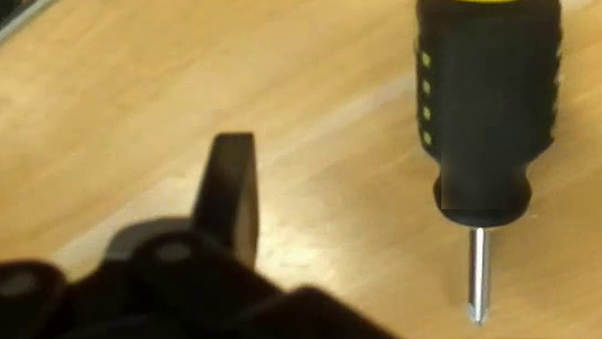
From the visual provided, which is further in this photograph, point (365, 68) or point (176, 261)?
point (365, 68)

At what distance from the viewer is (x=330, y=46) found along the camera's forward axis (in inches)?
7.98

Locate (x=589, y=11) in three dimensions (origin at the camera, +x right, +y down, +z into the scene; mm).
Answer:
(70, -38, 189)

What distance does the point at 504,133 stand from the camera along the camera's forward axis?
18.3cm

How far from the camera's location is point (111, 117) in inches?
8.72

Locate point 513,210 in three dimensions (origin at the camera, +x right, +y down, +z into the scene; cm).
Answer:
(5.3, 1.0, 19.8)

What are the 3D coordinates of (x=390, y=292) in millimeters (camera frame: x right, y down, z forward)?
(27, 36, 240)

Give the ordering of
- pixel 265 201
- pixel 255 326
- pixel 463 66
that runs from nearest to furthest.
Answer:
pixel 255 326, pixel 463 66, pixel 265 201

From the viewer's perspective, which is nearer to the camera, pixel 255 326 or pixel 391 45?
pixel 255 326

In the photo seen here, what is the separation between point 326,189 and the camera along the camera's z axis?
0.23 meters

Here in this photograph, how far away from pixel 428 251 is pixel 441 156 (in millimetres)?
48

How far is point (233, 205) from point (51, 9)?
10.9 centimetres

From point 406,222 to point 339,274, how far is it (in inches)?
1.07

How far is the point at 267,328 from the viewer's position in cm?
8.8

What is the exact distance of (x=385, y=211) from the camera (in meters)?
0.23

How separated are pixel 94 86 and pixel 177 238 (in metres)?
0.12

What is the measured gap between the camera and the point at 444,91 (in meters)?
0.18

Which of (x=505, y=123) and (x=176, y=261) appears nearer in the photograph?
(x=176, y=261)

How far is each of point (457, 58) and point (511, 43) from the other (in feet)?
0.04

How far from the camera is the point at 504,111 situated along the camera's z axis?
18.0 cm

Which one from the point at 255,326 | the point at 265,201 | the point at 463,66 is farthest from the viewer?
the point at 265,201

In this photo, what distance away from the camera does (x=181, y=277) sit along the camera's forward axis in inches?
4.10
